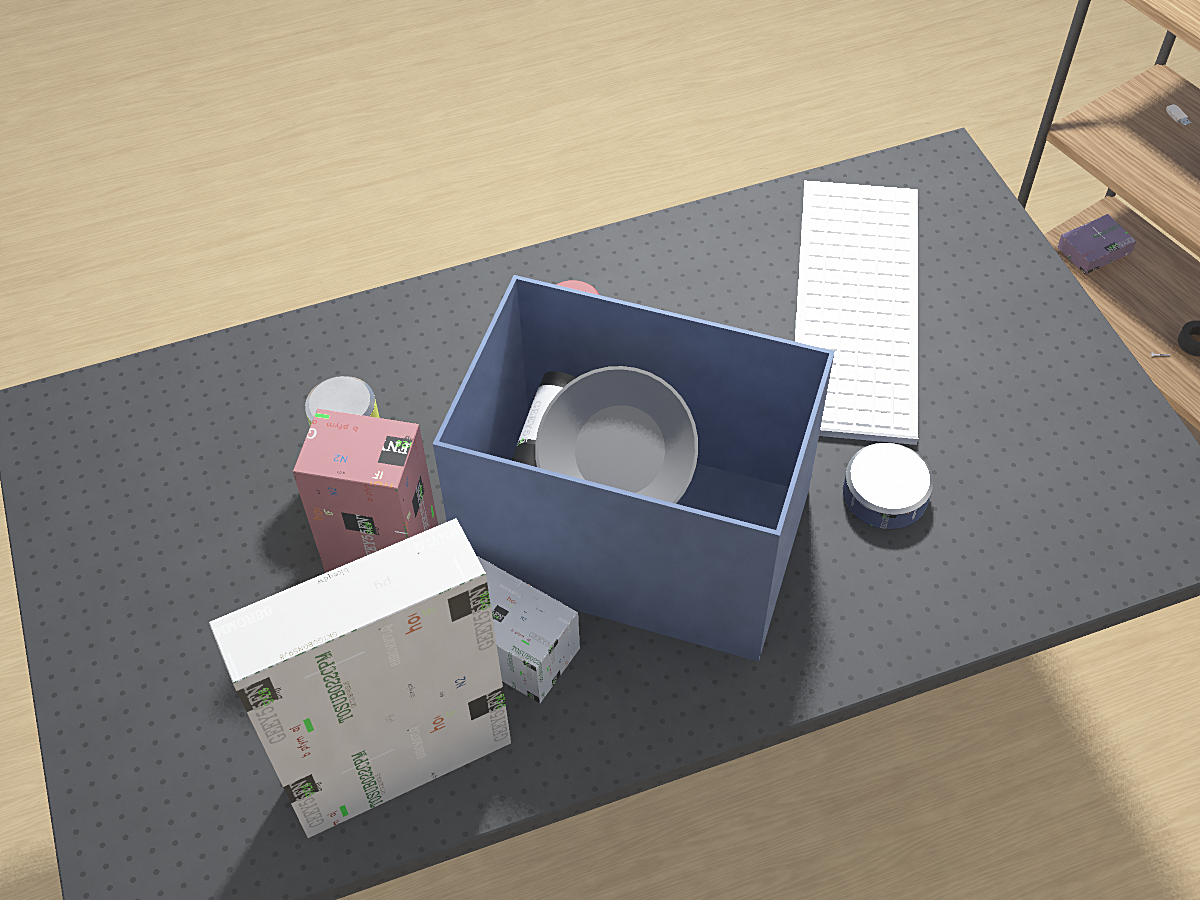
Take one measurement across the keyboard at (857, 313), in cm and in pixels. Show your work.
Real size ≈ 13.0 cm
Edges: (796, 313), (917, 313)
Apparent size = 917 − 796 = 121 px
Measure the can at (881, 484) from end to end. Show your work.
Real size ≈ 8.3 cm
Edges: (845, 475), (929, 496)
Apparent size = √((929 − 845)² + (496 − 475)²) = 87 px
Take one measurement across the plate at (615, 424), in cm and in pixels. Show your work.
Real size ≈ 14.2 cm
Edges: (547, 407), (697, 446)
Apparent size = √((697 − 547)² + (446 − 407)²) = 155 px
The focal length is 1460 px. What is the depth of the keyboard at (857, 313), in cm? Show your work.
Distance from the camera = focal length × real size / apparent size = 1460 × 13.0 / 121 = 156.9 cm
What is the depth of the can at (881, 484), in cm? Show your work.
Distance from the camera = focal length × real size / apparent size = 1460 × 8.3 / 87 = 139.3 cm
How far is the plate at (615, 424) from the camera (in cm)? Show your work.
Distance from the camera = focal length × real size / apparent size = 1460 × 14.2 / 155 = 133.8 cm
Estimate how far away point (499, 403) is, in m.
1.384
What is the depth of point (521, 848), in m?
2.044
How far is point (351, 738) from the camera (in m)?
1.156
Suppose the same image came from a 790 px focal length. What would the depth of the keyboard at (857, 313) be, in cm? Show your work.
Distance from the camera = focal length × real size / apparent size = 790 × 13.0 / 121 = 84.9 cm
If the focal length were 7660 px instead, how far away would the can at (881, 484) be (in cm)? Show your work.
Distance from the camera = focal length × real size / apparent size = 7660 × 8.3 / 87 = 730.8 cm
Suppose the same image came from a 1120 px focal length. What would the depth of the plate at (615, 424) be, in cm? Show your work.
Distance from the camera = focal length × real size / apparent size = 1120 × 14.2 / 155 = 102.6 cm
